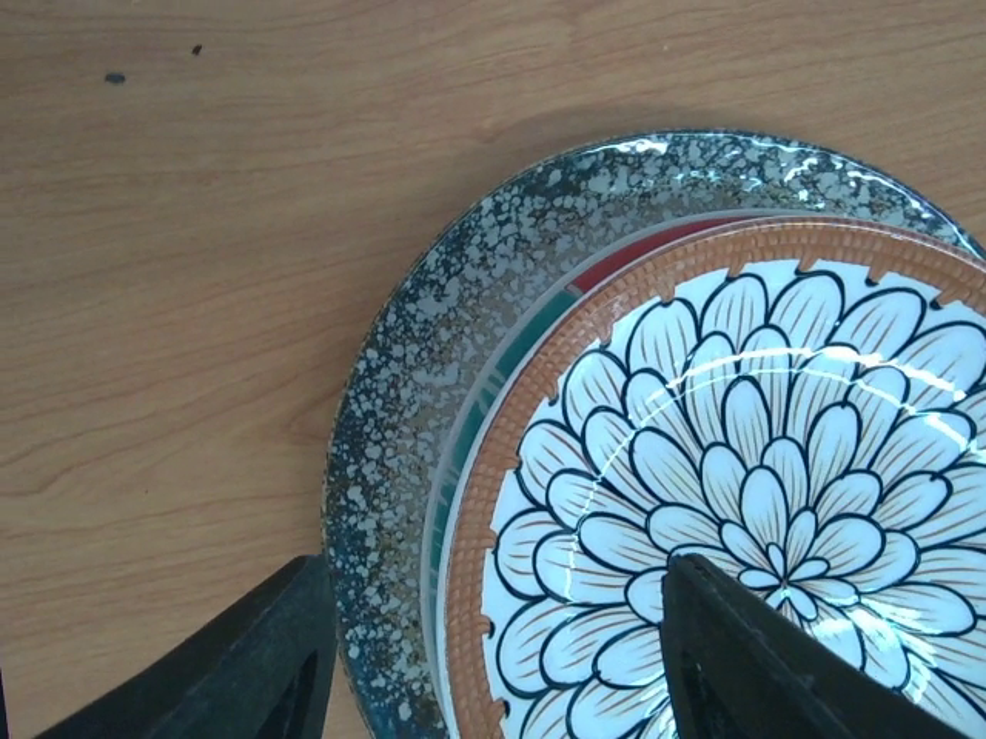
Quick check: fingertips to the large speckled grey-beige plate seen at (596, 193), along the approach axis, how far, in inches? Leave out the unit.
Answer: 5.9
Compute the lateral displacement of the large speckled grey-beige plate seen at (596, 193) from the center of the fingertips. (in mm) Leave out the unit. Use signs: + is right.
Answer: 36
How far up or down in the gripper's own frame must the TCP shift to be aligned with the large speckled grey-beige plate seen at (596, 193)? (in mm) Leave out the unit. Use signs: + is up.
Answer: 39
